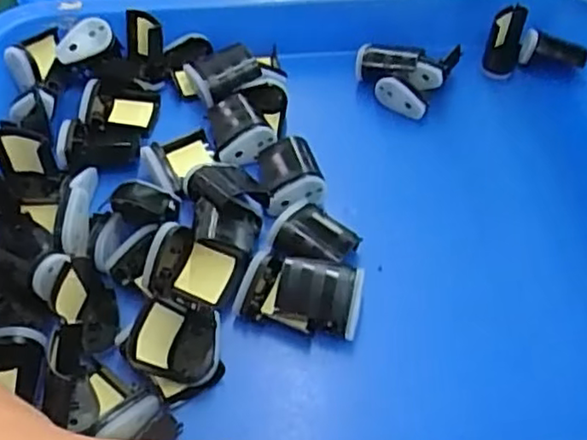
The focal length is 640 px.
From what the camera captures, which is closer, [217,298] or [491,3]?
[217,298]

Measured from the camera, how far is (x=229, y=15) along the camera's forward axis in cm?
42.9

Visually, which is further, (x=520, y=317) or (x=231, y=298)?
(x=520, y=317)

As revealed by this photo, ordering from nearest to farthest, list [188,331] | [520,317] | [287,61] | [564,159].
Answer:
[188,331] < [520,317] < [564,159] < [287,61]

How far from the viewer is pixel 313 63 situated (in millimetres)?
446

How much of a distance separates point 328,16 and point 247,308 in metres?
0.226

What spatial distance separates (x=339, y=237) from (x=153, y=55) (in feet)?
0.594

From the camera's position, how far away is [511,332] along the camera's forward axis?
1.173 ft

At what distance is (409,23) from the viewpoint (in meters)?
0.443

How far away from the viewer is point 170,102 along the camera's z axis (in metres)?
0.418

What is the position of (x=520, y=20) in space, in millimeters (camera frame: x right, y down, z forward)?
(157, -139, 437)

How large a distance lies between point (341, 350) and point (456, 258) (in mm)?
98

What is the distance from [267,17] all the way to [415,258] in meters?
0.198

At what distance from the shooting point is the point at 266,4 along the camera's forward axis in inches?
16.88

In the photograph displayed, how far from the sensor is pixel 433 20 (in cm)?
44.0

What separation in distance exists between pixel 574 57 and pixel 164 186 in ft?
0.965

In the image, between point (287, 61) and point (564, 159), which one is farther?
point (287, 61)

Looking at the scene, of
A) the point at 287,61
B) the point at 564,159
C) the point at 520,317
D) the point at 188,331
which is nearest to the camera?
the point at 188,331

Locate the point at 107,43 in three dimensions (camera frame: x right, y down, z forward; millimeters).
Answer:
(-113, -108, 391)

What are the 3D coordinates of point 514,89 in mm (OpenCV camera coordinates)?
(155, -92, 440)

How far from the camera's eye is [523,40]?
0.439m

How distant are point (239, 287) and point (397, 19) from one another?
0.238 m

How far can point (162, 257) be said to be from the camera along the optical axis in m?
0.316
